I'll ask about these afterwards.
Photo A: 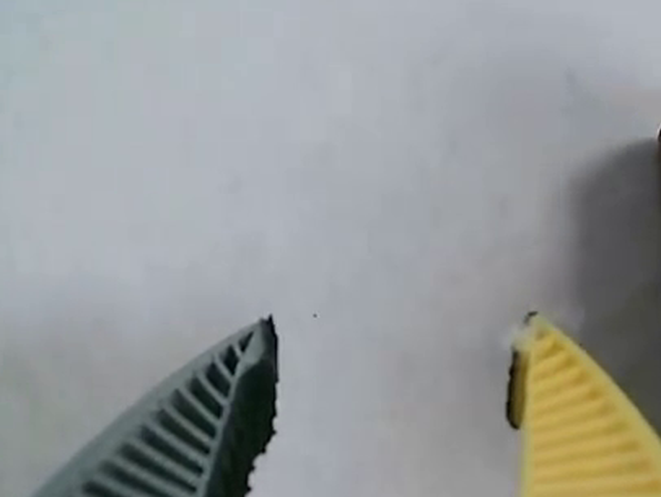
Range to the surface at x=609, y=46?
about 296 mm
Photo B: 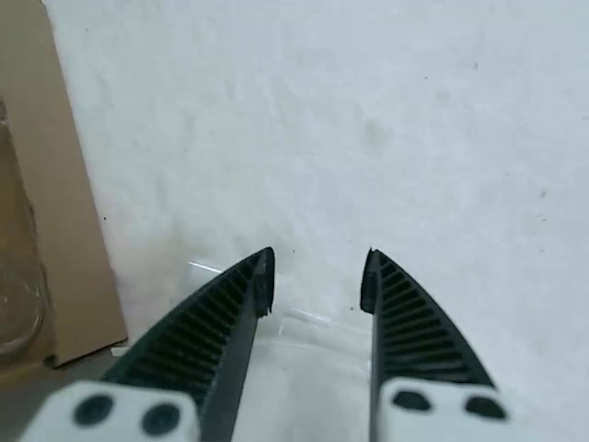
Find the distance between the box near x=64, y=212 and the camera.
about 158 mm
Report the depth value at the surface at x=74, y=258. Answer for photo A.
about 232 mm
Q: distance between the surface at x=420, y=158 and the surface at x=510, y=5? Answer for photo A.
about 91 mm
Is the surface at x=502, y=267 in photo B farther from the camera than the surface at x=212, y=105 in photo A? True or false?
false
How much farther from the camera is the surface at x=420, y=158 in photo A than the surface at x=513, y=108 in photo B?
73 mm
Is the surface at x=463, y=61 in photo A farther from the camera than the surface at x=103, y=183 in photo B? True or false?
true
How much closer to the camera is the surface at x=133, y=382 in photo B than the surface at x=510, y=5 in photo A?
221 mm
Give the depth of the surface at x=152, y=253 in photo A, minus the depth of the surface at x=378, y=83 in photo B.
42 mm
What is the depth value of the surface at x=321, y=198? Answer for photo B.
about 184 mm
